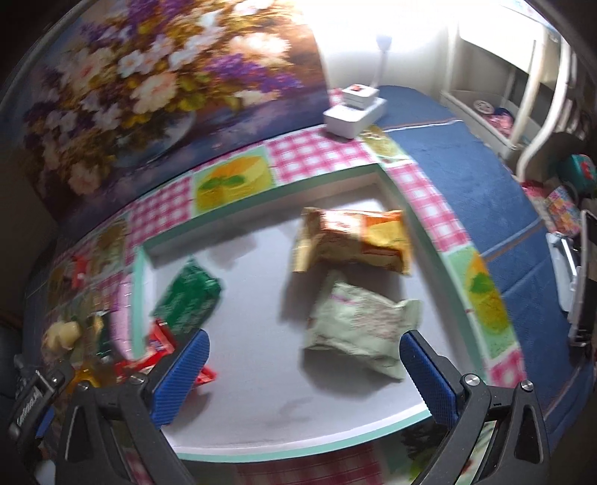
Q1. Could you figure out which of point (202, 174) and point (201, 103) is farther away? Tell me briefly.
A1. Point (202, 174), by depth.

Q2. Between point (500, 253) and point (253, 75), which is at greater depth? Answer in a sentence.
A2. Point (253, 75) is the more distant one.

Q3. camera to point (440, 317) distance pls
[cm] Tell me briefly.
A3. Roughly 16.9 cm.

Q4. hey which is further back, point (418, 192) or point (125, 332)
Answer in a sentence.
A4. Point (418, 192) is deeper.

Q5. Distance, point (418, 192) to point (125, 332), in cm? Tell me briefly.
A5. Around 34.9 cm, point to point.

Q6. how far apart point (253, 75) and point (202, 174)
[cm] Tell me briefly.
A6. About 16.3 cm, straight-line.

